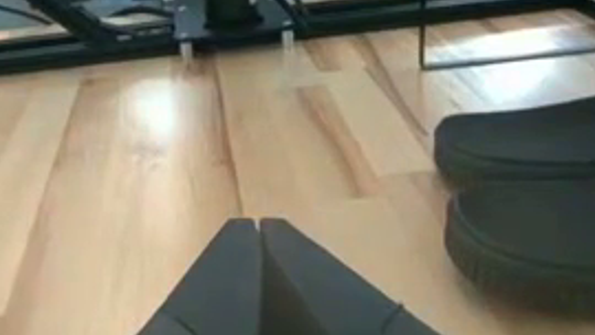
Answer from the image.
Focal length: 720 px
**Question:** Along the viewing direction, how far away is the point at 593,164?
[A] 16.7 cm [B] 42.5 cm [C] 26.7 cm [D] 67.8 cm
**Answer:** [B]

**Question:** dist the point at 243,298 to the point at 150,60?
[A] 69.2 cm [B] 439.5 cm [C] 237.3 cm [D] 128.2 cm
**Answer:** [A]

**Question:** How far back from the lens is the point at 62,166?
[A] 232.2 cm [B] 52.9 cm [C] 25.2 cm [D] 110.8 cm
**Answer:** [B]

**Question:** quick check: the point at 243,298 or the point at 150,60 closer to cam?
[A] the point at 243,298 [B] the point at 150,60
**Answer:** [A]

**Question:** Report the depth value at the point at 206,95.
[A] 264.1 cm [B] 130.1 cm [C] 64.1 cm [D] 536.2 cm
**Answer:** [C]

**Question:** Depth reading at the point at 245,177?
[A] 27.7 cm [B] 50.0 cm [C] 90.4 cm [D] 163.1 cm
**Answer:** [B]

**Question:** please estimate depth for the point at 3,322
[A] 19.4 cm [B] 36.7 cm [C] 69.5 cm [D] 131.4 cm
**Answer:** [B]

